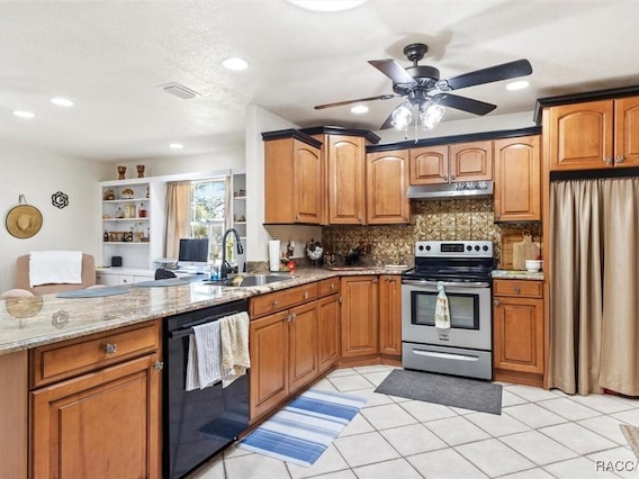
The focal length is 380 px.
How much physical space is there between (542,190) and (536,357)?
140cm

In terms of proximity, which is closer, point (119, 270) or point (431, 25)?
point (431, 25)

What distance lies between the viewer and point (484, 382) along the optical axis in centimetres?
327

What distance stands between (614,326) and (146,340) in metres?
3.33

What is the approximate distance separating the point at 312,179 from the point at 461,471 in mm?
2646

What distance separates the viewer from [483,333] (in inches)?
129

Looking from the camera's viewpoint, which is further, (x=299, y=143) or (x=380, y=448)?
(x=299, y=143)

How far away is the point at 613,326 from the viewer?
295cm

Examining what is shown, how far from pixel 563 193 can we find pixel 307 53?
234 centimetres

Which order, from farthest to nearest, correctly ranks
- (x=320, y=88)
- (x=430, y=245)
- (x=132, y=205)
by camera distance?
1. (x=132, y=205)
2. (x=430, y=245)
3. (x=320, y=88)

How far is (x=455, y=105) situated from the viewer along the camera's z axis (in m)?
2.58

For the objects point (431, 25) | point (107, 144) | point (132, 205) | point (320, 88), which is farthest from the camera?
point (132, 205)

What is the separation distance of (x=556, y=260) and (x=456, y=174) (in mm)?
1182

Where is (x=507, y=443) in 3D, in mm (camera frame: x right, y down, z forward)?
(1149, 1245, 2305)

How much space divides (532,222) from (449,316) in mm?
1240

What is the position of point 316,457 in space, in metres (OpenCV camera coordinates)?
(-0.02, 1.26, 2.18)

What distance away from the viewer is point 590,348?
304cm

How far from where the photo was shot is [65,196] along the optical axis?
5683 millimetres

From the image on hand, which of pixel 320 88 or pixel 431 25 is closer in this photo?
pixel 431 25

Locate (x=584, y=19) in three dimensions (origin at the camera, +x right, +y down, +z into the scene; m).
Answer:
(1.48, -1.23, 2.11)

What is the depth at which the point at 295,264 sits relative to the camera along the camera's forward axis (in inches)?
158

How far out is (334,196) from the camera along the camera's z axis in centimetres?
389

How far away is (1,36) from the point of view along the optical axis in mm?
2253
